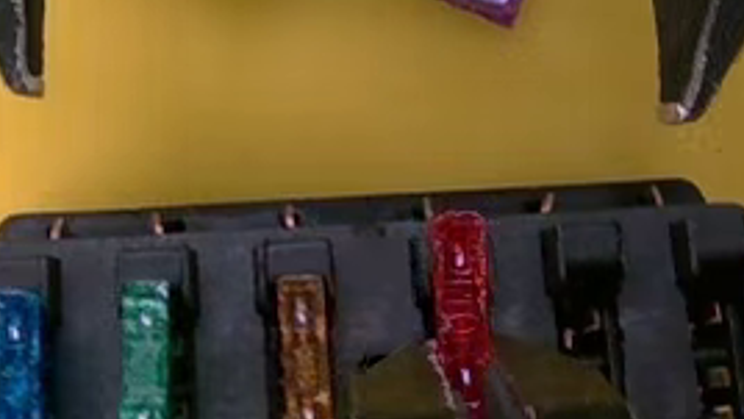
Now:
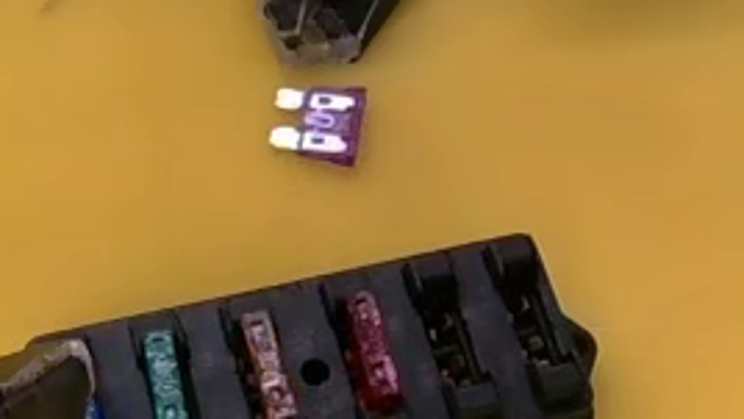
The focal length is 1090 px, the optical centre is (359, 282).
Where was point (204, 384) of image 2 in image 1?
[210, 363]
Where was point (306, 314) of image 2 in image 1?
[384, 282]
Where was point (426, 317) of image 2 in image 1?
[563, 311]
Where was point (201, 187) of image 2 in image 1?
[288, 21]
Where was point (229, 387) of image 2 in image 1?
[247, 373]
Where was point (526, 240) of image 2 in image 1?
[743, 219]
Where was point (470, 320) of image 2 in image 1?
[629, 331]
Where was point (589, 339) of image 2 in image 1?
out of view
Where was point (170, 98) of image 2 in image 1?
out of view
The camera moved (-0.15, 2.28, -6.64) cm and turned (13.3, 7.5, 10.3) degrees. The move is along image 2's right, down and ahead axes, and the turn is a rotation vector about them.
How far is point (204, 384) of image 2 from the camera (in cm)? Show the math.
In image 1: (210, 363)
Lens distortion: small
With the camera's turn undone = (210, 363) rotated by (-13.3, -7.5, -10.3) degrees = (92, 673)
Shift in y = 673 − 384 = 289 px
Pixels from centre = 673 − 282 = 391 px
Depth = (focal length × move down − pixels from centre × move ahead) / shift = (1090 × 2.28 − 391 × (-6.64)) / 289 = (2485.2 − (-2596.24)) / 289 = 5081.44 / 289 = 17.6 cm
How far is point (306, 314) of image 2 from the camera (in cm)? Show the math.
In image 1: (384, 282)
Lens distortion: small
With the camera's turn undone = (384, 282) rotated by (-13.3, -7.5, -10.3) degrees = (263, 548)
Shift in y = 548 − 314 = 234 px
Pixels from centre = 548 − 282 = 266 px
Depth = (focal length × move down − pixels from centre × move ahead) / shift = (1090 × 2.28 − 266 × (-6.64)) / 234 = (2485.2 − (-1766.24)) / 234 = 4251.44 / 234 = 18.2 cm
